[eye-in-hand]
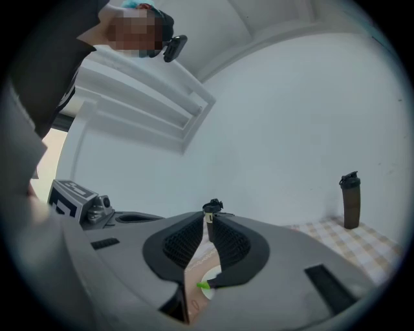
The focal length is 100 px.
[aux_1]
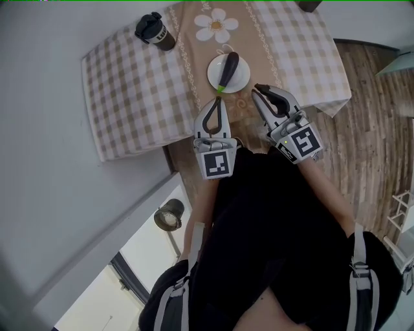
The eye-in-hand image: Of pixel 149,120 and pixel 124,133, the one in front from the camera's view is pixel 124,133.
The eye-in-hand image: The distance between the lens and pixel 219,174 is 29.7 in.
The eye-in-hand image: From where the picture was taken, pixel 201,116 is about 40.1 in away.
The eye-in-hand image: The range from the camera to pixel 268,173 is 20.9 in.
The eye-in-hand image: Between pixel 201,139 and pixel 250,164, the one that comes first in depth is pixel 250,164.
